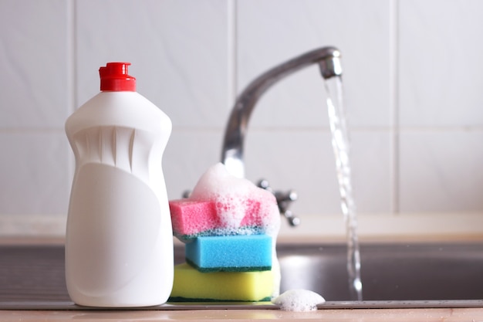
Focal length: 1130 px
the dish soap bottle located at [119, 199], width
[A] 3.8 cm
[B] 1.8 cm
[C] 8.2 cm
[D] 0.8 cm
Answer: [C]
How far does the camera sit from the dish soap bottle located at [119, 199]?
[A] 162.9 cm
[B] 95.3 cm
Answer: [B]
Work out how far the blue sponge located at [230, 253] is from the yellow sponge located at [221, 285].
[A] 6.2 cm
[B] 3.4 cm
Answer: [B]
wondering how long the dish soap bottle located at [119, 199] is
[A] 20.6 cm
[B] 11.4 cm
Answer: [A]
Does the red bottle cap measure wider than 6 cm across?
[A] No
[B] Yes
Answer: [A]
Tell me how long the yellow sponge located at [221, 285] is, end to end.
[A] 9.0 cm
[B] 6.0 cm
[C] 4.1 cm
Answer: [A]
